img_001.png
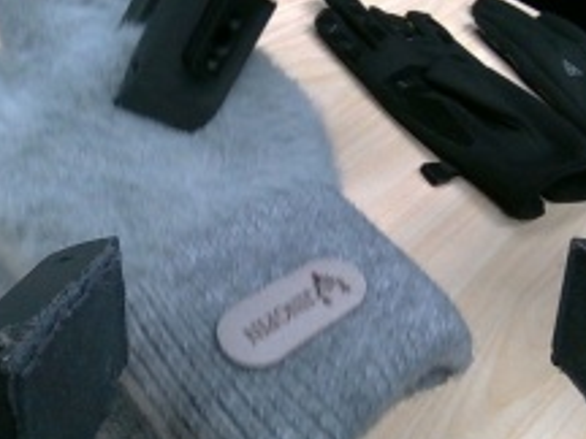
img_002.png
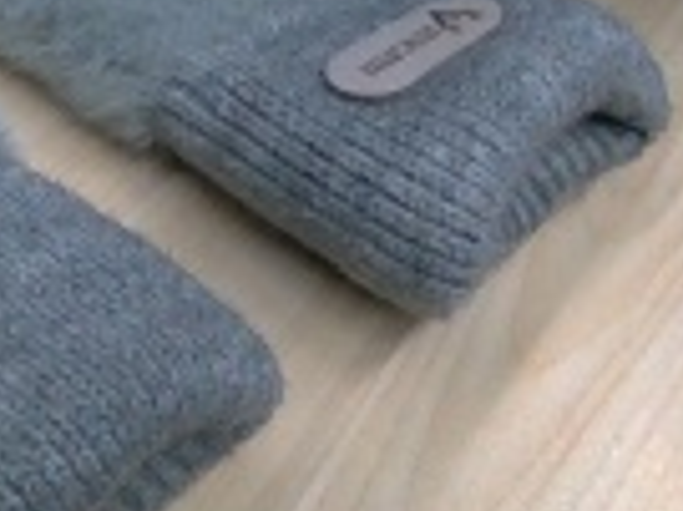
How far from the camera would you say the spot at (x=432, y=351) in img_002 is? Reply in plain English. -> Relative to the camera, the spot at (x=432, y=351) in img_002 sits at a depth of 19.5 cm.
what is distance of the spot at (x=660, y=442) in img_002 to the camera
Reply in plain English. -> The camera sees the spot at (x=660, y=442) in img_002 at a depth of 19.5 cm.
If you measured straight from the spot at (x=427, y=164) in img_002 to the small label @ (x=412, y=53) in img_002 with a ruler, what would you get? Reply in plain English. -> The vector from the spot at (x=427, y=164) in img_002 to the small label @ (x=412, y=53) in img_002 has a length of 2.6 cm.
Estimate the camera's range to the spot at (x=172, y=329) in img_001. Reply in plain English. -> The depth of the spot at (x=172, y=329) in img_001 is 11.7 cm.
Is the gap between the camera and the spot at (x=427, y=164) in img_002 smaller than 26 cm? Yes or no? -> Yes.
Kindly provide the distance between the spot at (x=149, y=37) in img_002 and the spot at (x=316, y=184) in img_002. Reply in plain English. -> As the crow flies, the spot at (x=149, y=37) in img_002 to the spot at (x=316, y=184) in img_002 is 4.3 cm.
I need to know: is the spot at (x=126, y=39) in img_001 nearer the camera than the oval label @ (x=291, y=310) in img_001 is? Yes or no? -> No.
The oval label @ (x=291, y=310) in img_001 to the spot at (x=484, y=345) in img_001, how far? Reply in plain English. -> distance from the oval label @ (x=291, y=310) in img_001 to the spot at (x=484, y=345) in img_001 is roughly 14.2 cm
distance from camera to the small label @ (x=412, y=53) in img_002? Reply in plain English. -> The distance from the camera to the small label @ (x=412, y=53) in img_002 is 18.9 cm.
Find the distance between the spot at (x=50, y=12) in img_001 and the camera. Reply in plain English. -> Looking through the camera, the spot at (x=50, y=12) in img_001 is about 15.3 cm away.
